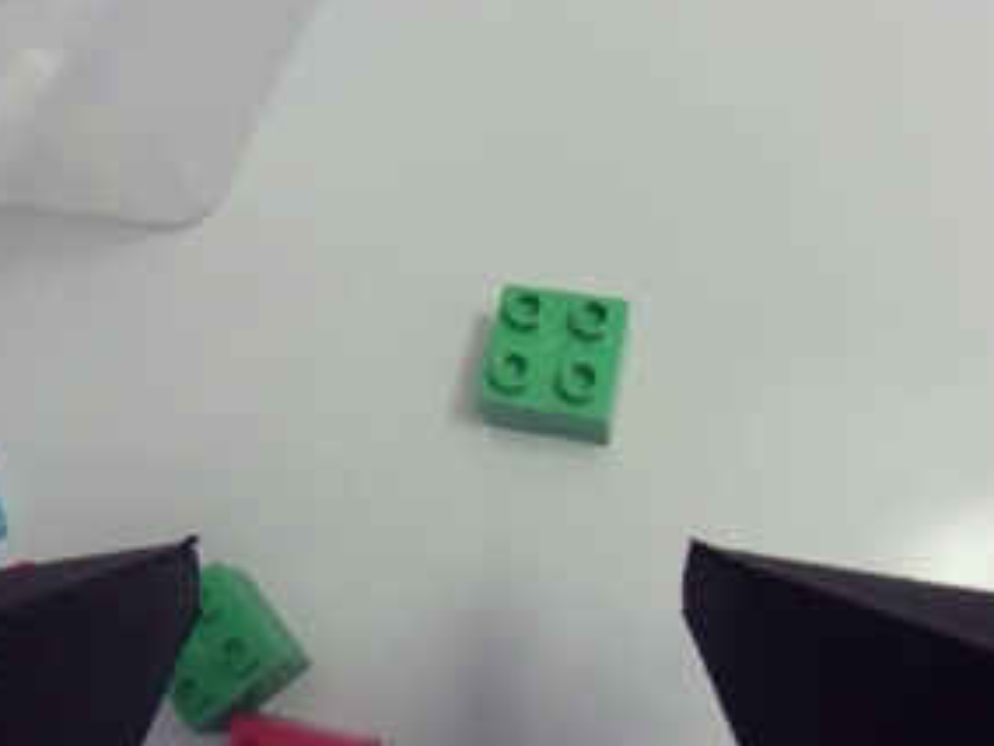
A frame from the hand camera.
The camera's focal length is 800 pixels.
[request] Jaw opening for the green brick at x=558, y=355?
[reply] 0.033 meters, roughly.
